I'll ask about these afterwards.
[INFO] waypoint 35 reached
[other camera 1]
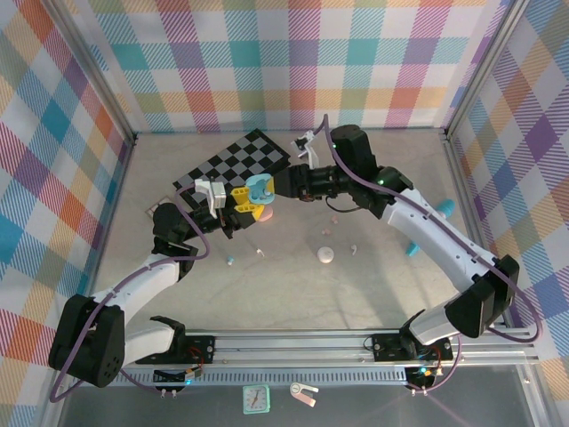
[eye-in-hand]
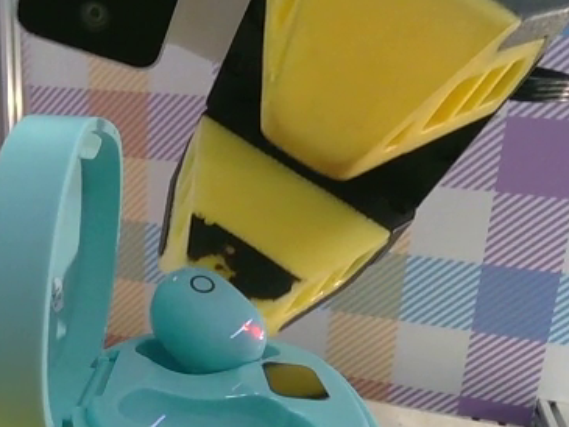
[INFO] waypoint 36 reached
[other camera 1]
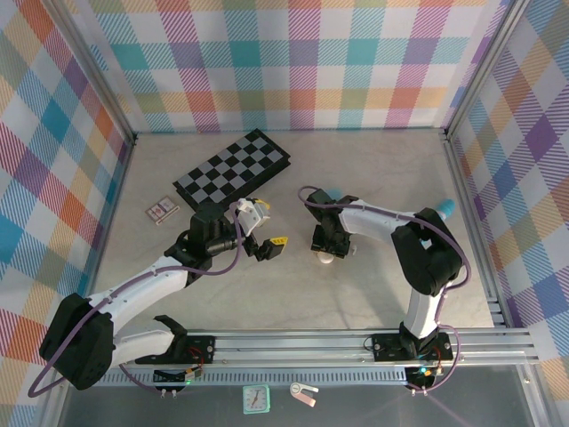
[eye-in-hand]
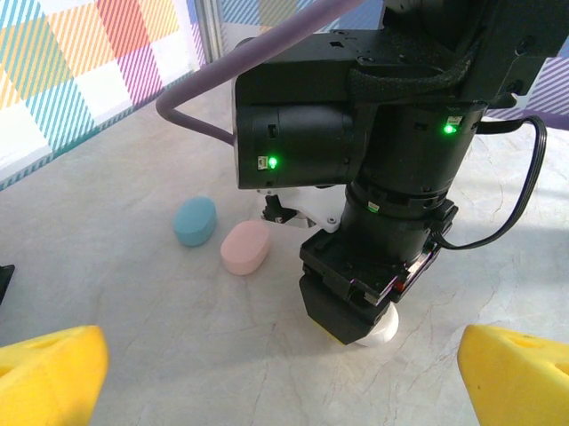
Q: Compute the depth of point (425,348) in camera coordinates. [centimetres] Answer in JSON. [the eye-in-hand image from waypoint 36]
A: {"value_cm": 28.5}
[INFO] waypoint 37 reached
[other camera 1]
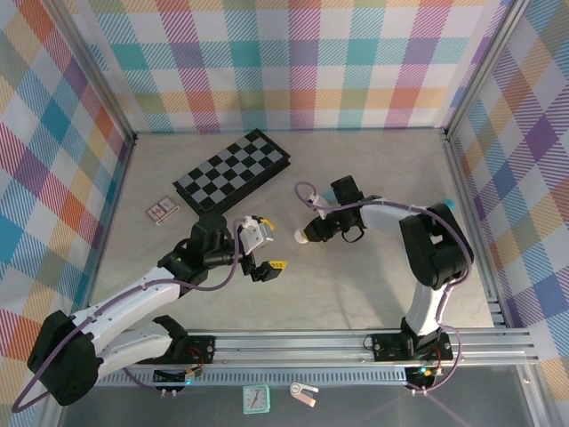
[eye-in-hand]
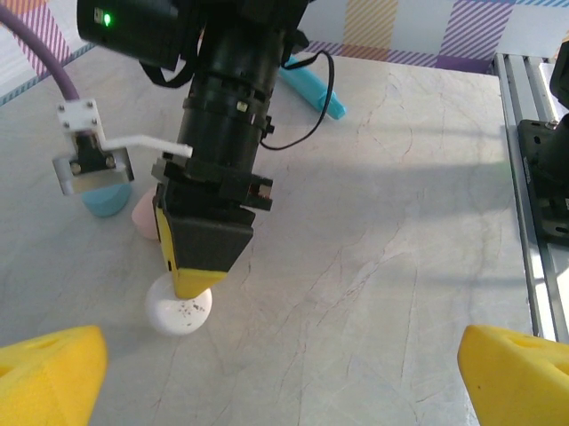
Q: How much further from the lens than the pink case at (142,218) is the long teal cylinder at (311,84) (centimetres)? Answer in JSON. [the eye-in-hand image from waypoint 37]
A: {"value_cm": 14.9}
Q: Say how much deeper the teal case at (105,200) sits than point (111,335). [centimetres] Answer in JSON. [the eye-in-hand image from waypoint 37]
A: {"value_cm": 6.9}
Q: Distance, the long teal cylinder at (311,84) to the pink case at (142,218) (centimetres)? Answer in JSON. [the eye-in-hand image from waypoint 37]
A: {"value_cm": 29.3}
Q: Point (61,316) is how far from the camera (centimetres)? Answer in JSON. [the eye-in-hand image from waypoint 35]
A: {"value_cm": 9.7}
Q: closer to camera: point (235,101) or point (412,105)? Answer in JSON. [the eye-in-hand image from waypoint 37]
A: {"value": "point (235,101)"}
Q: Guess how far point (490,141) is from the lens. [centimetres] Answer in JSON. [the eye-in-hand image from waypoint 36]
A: {"value_cm": 50.6}
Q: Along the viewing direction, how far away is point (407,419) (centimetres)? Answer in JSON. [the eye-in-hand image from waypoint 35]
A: {"value_cm": 69.4}
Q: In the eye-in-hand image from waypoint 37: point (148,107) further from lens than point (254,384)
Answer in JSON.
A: {"value": true}
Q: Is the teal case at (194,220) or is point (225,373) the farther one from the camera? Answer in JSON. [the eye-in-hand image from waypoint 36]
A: {"value": "teal case at (194,220)"}
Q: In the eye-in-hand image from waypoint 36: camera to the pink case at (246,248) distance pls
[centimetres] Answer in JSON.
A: {"value_cm": 34.3}
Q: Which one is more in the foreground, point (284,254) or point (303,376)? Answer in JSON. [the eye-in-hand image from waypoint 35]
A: {"value": "point (303,376)"}
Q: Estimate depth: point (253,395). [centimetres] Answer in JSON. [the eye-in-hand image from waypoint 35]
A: {"value_cm": 8.0}
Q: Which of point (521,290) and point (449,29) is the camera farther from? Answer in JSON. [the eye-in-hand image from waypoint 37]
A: {"value": "point (449,29)"}
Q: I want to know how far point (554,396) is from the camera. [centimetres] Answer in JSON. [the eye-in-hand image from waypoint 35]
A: {"value_cm": 77.2}
